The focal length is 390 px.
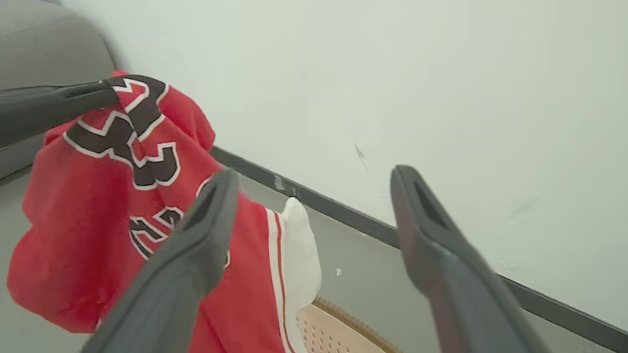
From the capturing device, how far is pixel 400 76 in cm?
53.5

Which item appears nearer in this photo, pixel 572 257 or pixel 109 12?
pixel 572 257

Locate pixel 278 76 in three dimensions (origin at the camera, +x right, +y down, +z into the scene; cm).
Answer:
(-6.2, -17.5, 66.6)

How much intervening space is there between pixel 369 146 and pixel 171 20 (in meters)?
0.49

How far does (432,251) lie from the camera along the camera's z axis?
0.08 m

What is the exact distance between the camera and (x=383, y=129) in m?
0.59

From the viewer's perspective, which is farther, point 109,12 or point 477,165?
point 109,12

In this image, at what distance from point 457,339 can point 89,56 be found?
3.450 feet

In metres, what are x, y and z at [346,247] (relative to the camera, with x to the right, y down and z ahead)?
(0.059, 0.130, 0.715)

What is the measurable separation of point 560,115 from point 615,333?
0.32m

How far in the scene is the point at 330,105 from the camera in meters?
0.63

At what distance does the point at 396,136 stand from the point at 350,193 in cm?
15.7

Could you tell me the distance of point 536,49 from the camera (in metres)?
0.42

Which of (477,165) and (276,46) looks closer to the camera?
(477,165)

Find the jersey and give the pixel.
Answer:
(105, 215)

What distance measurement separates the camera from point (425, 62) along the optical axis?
1.654 ft

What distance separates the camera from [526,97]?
1.487 ft

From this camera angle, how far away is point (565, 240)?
508 millimetres
